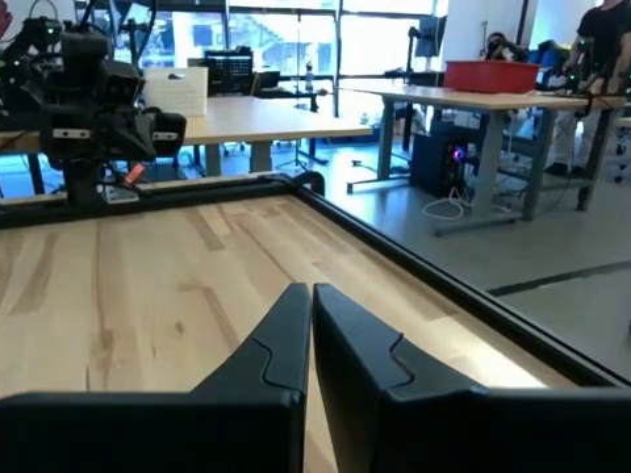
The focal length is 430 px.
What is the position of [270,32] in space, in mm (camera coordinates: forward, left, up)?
(4751, 515, 2299)

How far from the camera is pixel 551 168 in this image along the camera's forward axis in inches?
135.40

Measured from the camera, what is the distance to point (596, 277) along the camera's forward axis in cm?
235.7

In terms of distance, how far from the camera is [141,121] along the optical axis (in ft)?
1.702

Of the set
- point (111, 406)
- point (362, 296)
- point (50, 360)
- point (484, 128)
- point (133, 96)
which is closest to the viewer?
point (111, 406)

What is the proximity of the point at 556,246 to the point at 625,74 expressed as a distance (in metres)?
1.540

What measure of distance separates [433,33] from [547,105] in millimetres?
1673

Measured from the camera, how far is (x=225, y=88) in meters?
3.725

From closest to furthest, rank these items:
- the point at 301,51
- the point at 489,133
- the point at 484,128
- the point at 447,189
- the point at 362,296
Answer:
the point at 362,296 < the point at 489,133 < the point at 484,128 < the point at 447,189 < the point at 301,51

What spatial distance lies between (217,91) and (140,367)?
3.694m

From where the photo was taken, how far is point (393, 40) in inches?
195.68

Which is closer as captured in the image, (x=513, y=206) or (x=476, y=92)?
(x=476, y=92)

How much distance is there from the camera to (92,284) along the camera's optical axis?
18.59 inches

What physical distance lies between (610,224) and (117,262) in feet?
11.297

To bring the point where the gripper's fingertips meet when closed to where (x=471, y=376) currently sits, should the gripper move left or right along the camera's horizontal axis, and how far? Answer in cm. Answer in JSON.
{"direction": "right", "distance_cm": 12.5}

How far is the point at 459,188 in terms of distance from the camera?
11.484 ft

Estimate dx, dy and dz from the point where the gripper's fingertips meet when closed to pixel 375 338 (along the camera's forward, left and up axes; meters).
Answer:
(-0.034, -0.010, 0.000)

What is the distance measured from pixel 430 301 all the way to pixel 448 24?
4204mm

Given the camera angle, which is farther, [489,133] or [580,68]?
[580,68]

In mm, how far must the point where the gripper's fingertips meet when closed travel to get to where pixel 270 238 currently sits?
510

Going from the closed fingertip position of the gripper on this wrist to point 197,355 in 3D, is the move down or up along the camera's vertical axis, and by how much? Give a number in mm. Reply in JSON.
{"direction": "down", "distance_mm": 86}

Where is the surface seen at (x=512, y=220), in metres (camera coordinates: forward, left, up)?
(3.108, -1.364, 0.116)

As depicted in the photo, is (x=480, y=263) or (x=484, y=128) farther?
(x=484, y=128)

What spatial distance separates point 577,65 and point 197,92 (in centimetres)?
277.1

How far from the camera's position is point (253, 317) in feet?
1.393

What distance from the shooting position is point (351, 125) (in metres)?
1.704

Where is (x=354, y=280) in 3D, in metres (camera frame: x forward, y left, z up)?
(0.505, -0.044, -0.051)
